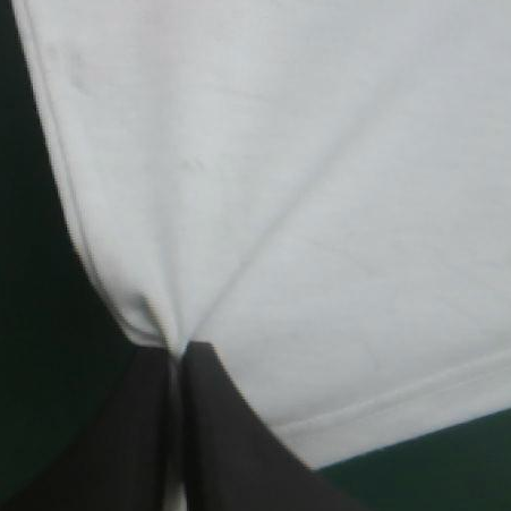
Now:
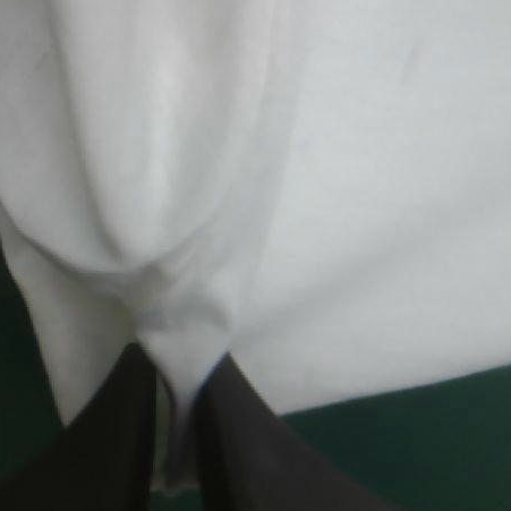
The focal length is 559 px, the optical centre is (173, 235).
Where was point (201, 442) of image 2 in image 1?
on the gripper
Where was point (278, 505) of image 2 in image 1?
on the gripper
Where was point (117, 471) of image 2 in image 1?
on the gripper
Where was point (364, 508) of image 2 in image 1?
on the gripper
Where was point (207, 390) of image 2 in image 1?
on the gripper
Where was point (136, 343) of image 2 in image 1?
on the gripper
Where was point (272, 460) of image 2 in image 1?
on the gripper
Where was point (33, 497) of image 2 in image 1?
on the gripper
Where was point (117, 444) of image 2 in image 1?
on the gripper
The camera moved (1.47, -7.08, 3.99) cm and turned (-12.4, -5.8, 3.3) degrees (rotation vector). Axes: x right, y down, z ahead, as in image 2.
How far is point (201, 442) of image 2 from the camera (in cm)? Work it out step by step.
Match in image 1: it moves with the camera, so can't triangulate
Depth: about 10.2 cm
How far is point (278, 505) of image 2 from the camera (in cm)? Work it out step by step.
Match in image 1: it moves with the camera, so can't triangulate
Depth: about 6.3 cm
